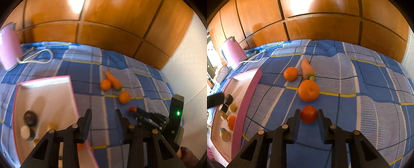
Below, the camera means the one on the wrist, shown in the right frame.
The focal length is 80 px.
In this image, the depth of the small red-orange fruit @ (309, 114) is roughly 11.5 cm.
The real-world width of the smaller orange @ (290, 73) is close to 3.6 cm.
